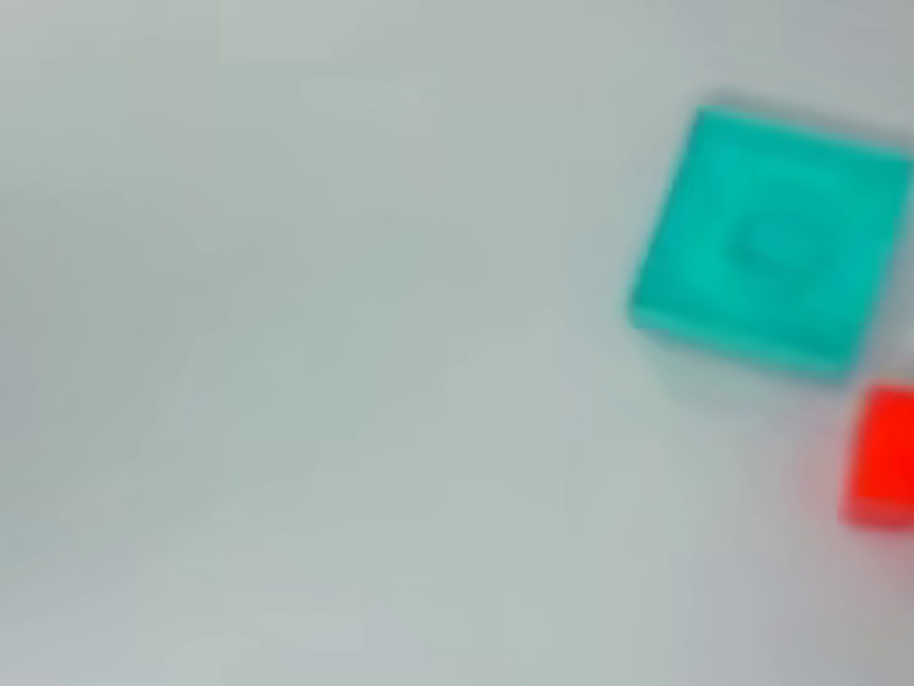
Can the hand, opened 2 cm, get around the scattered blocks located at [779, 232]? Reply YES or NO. NO.
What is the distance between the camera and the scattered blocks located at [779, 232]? 11.8 in.
